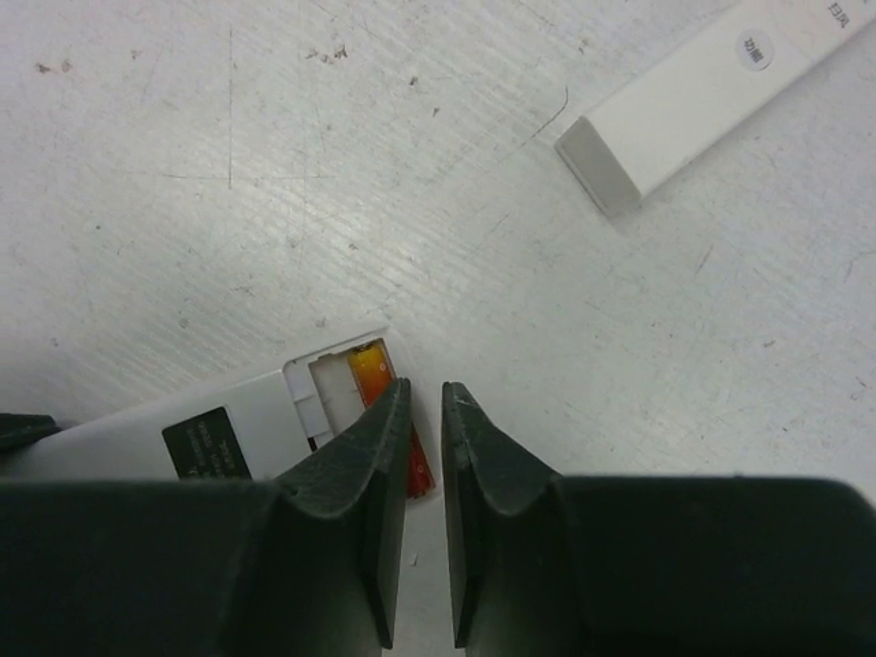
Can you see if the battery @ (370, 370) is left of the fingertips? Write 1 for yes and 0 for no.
1
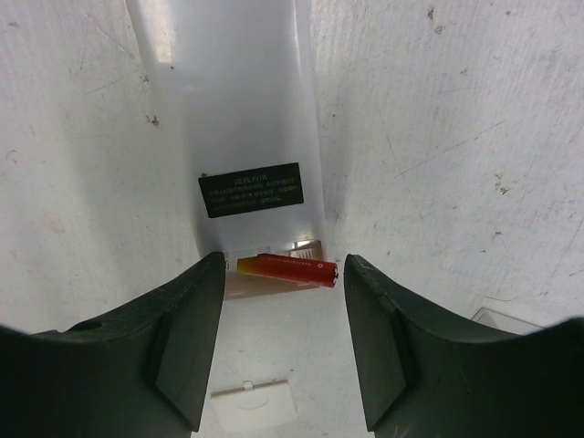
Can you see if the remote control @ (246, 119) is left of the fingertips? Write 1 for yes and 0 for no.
1
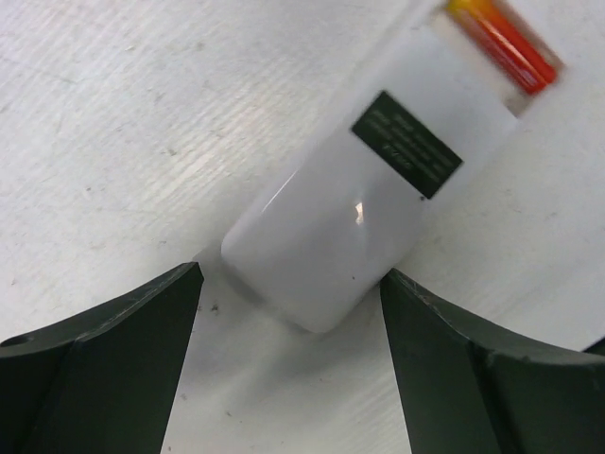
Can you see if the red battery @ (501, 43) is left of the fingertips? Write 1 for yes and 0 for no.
0
